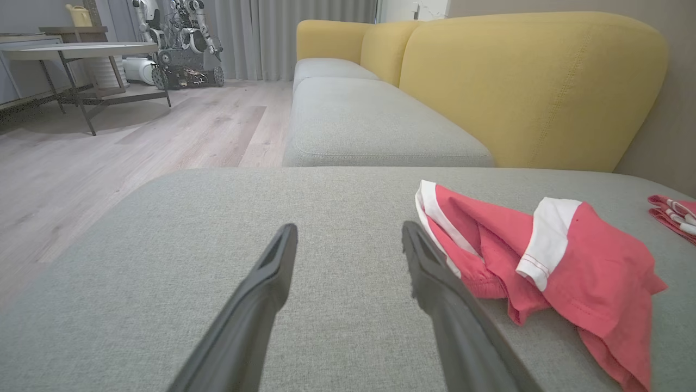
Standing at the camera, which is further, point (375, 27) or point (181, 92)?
point (181, 92)

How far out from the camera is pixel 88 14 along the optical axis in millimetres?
2090

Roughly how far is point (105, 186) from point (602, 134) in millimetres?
1696

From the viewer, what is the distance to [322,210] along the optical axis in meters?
0.34

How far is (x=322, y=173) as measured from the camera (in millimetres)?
450

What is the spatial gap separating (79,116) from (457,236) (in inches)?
102.97

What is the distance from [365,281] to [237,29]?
12.700ft

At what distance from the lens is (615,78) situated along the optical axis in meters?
0.55

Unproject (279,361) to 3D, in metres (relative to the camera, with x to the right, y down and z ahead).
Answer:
(-0.051, 0.113, 0.193)

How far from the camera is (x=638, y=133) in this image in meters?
0.66

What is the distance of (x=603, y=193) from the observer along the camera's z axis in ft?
1.44

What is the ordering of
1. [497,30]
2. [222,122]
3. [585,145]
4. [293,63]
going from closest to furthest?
[585,145]
[497,30]
[222,122]
[293,63]

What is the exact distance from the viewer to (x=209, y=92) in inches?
104.06

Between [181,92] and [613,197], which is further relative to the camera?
[181,92]

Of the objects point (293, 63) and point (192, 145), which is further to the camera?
point (293, 63)

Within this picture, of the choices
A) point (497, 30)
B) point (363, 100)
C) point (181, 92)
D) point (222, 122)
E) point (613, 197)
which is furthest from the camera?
point (181, 92)

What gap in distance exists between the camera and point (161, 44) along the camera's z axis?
2798 mm

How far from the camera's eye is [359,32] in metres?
2.51

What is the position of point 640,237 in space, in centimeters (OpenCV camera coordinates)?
(38.8, 3.9, 33.4)

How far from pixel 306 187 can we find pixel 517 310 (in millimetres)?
299

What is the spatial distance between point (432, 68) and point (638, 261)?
1157 mm

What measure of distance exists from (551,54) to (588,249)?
58.6cm

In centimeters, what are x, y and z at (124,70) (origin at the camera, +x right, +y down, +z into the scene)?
(-240.9, -147.9, 274.0)
